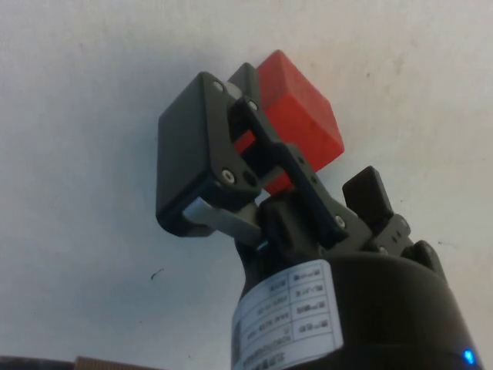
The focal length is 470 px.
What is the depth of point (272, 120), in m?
0.232
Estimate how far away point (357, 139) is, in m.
0.304
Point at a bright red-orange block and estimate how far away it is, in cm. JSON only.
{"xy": [298, 111], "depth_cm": 23.0}
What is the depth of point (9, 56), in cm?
25.9
